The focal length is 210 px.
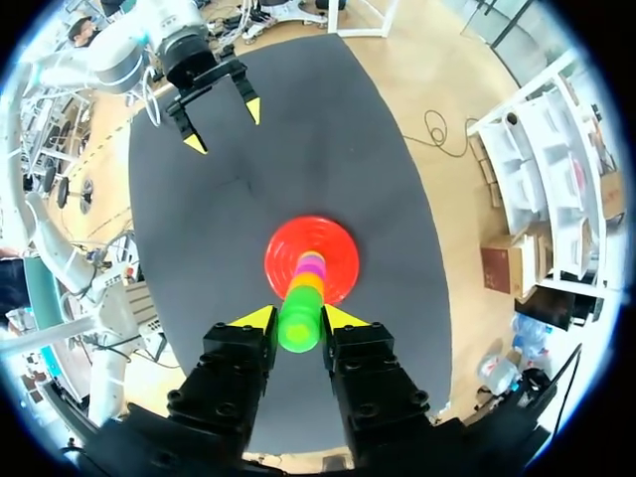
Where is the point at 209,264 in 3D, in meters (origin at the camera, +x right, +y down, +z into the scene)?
(-0.202, 0.067, 0.401)

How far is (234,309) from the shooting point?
397 mm

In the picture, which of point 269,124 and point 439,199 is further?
point 439,199

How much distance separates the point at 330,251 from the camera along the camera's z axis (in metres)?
0.360

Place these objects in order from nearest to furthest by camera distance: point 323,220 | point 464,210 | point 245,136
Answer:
point 323,220 < point 245,136 < point 464,210

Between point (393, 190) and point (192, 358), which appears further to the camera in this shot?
point (192, 358)

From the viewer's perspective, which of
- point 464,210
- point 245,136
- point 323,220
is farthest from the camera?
point 464,210

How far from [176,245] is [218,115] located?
0.311 m

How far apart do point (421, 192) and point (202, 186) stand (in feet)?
1.484

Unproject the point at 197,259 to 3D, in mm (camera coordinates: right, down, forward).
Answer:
(-232, 58, 403)

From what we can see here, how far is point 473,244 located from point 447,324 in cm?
109.2

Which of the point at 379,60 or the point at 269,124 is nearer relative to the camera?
the point at 269,124

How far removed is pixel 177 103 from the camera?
22.2cm

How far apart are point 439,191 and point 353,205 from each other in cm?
105.9

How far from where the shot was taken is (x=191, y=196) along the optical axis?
0.403 m

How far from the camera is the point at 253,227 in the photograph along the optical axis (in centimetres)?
39.3

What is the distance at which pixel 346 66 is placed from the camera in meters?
0.376

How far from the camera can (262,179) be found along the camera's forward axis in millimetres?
392

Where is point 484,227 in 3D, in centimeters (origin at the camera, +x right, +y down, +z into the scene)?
(124.5, -3.8, 108.1)

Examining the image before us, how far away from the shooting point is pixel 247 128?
393mm

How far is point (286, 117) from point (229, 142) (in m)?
0.132

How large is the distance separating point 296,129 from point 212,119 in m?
0.205

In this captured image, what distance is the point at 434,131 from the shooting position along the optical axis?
110.3cm
